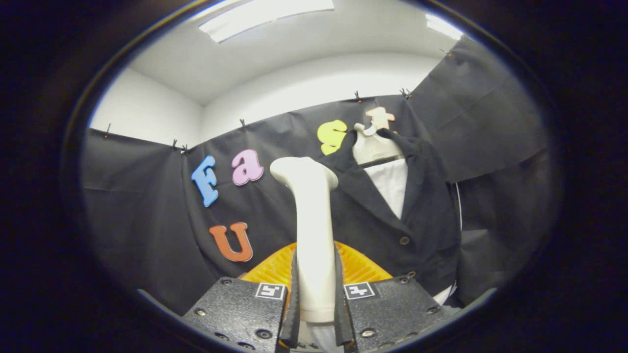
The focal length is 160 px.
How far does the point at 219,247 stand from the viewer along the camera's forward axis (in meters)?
0.753

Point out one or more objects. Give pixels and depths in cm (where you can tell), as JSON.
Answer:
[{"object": "white hanger", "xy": [373, 144]}, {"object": "dark jacket", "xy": [417, 215], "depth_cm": 31.5}, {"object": "white shirt", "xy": [390, 184], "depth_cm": 35.5}, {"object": "cream-white garment steamer", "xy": [314, 230]}]

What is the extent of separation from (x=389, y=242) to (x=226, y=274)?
3.407ft

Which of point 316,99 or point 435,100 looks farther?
point 316,99

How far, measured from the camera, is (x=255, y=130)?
0.886 m

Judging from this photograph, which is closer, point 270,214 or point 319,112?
point 270,214

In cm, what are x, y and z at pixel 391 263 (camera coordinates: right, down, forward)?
(17.1, 22.6, 28.8)

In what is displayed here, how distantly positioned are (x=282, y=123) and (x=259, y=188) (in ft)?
1.522

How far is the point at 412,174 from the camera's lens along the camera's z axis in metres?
0.346

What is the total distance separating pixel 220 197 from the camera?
80.8cm

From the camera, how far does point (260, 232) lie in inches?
30.75

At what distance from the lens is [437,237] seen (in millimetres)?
288

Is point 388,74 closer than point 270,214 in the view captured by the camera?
No

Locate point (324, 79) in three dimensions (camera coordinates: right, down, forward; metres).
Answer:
(0.047, -0.888, 0.993)

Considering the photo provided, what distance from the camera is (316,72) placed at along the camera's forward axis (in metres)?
1.020

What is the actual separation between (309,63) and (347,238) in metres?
1.566

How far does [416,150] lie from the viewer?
359 millimetres

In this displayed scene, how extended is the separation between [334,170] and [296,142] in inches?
22.18
